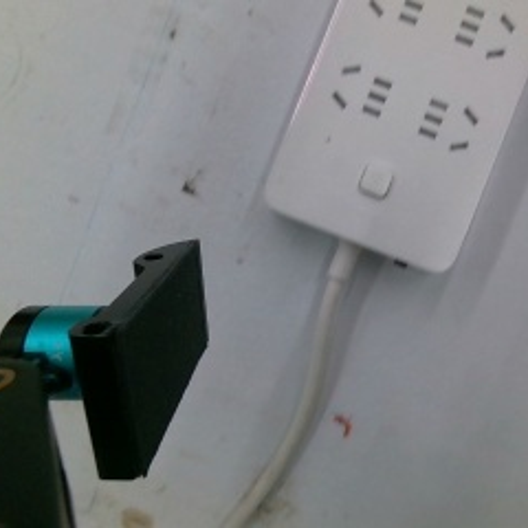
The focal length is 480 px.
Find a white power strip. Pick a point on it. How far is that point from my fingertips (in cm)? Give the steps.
Where the fingertips would meet: at (370, 295), depth ≈ 11.4 cm
White power strip: at (386, 155), depth ≈ 19.9 cm
Forward = object depth - fingertip depth = 19.9 - 11.4 = 8.5 cm
Right of the fingertips ≈ 1.4 cm
Down from the fingertips ≈ -5.3 cm
Total distance = sqrt(forward^2 + right^2 + down^2) = sqrt(8.5^2 + 1.4^2 + (-5.3)^2) = 10.1 cm
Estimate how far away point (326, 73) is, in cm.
20.0
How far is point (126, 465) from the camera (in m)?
0.076
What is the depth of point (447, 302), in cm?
22.8
